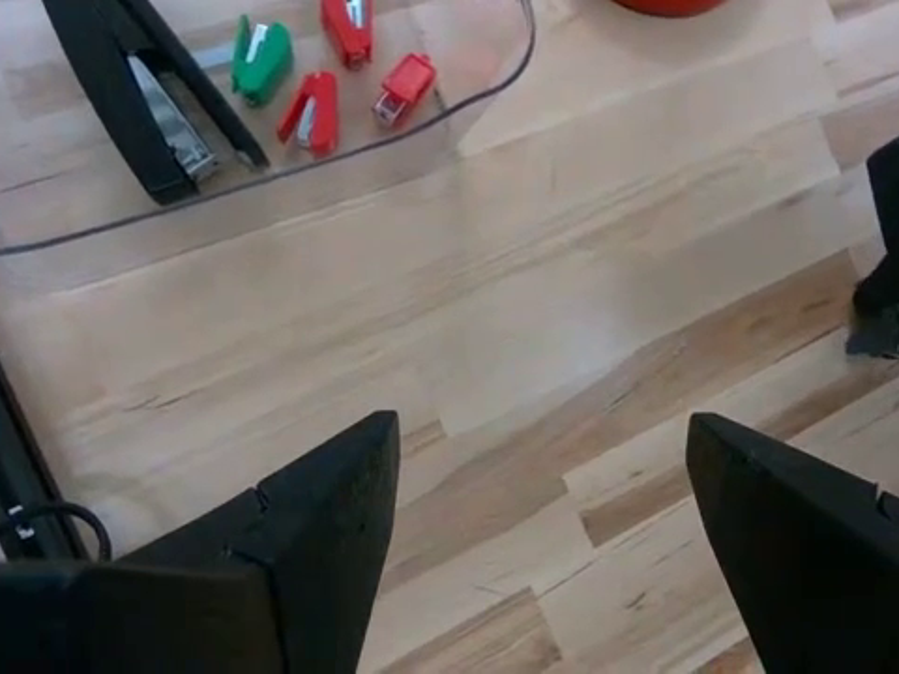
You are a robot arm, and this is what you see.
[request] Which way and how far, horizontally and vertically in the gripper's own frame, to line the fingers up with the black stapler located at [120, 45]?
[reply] 17.6cm to the left, 8.9cm up.
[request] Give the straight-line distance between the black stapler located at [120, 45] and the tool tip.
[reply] 28.1cm.
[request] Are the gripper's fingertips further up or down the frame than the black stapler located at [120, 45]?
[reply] Down.
